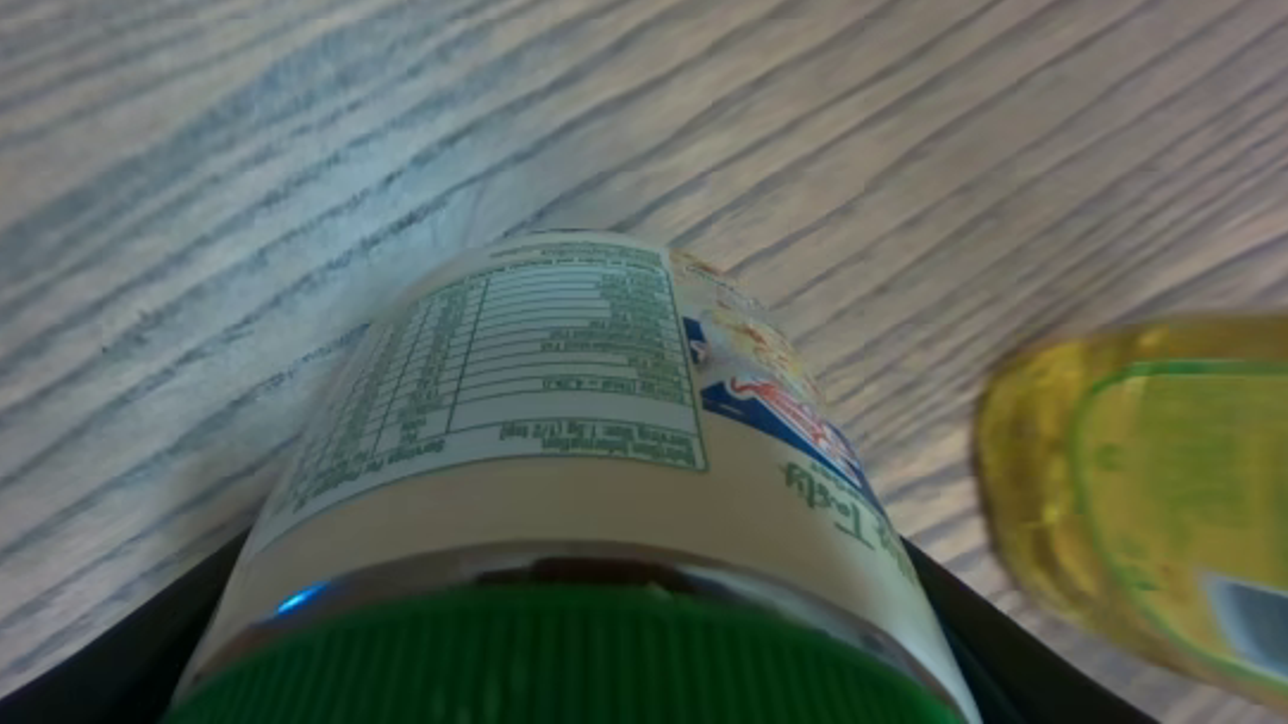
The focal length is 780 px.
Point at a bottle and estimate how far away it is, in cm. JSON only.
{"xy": [1148, 422], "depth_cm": 12.3}
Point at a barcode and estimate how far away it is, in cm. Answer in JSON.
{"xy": [1270, 618], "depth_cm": 10.6}
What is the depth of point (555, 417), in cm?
6.8
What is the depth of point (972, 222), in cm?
16.3
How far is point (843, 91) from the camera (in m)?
0.160
